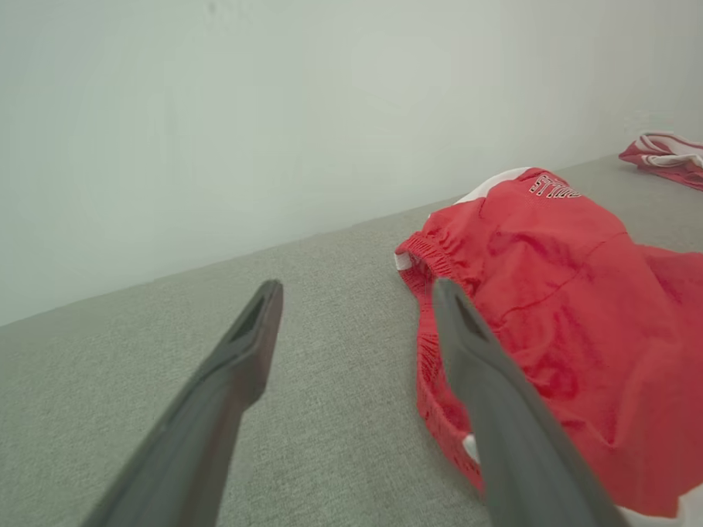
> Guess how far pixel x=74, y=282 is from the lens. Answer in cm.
51.0 cm
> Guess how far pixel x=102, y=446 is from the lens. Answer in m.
0.219 m
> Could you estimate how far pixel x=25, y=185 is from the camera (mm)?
447 mm
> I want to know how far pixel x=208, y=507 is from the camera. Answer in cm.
6.3 cm
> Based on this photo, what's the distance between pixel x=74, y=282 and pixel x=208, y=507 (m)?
0.574 m
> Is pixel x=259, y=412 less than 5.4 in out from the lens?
no
